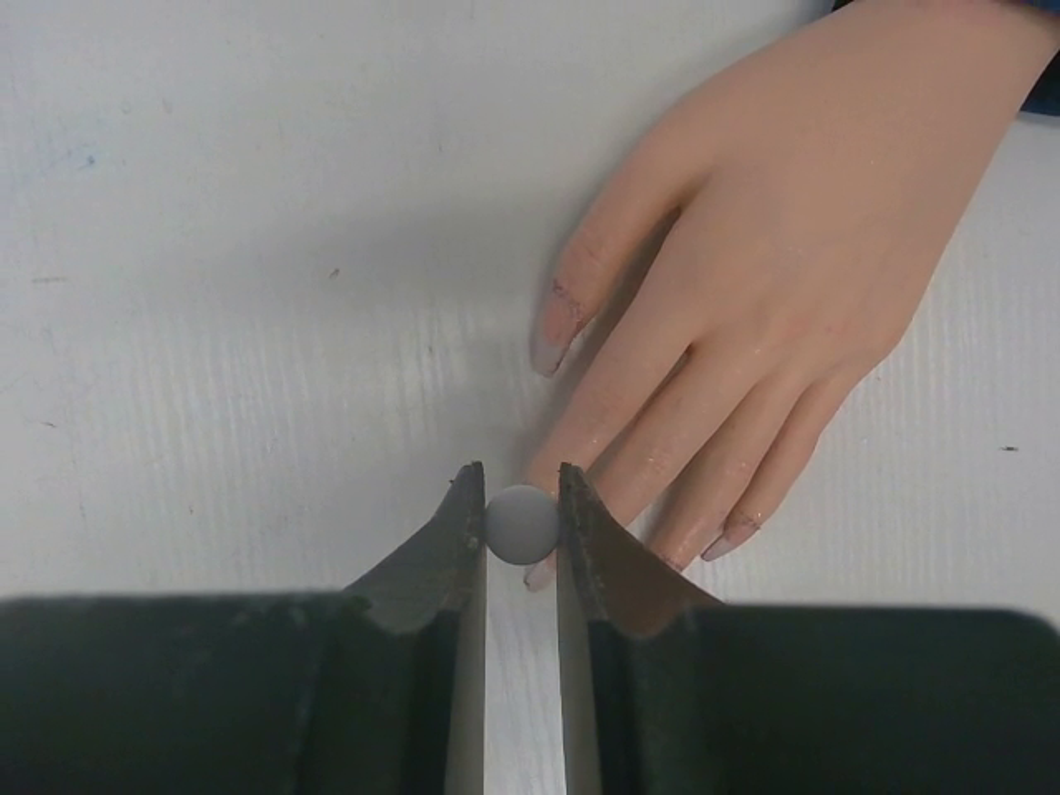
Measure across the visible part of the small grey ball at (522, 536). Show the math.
Real size ≈ 1.5 cm
Endpoints: (522, 486), (522, 565)
Size in pixels = 565 − 486 = 79 px
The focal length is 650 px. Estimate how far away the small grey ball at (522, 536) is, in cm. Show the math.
Depth = focal length × real size / size in pixels = 650 × 1.5 / 79 = 12.3 cm
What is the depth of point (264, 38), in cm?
18.4
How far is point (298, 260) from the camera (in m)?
0.190
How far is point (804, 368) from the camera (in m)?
0.166
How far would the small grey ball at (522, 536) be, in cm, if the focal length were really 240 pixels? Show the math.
Depth = focal length × real size / size in pixels = 240 × 1.5 / 79 = 4.6 cm
